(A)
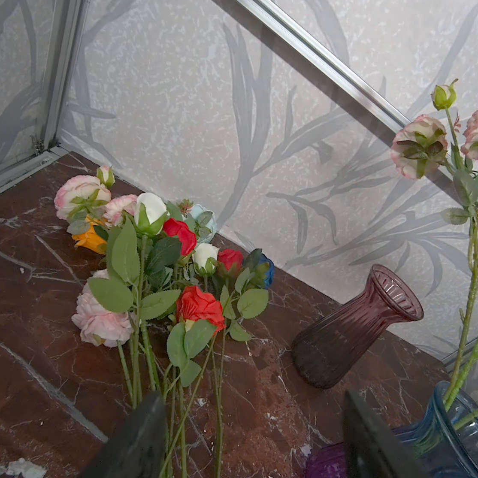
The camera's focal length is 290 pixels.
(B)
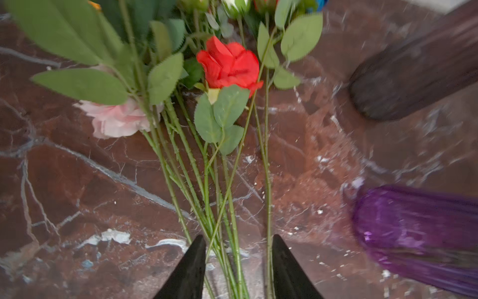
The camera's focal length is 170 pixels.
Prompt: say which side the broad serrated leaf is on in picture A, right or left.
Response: Left.

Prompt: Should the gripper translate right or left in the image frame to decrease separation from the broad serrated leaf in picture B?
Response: Left.

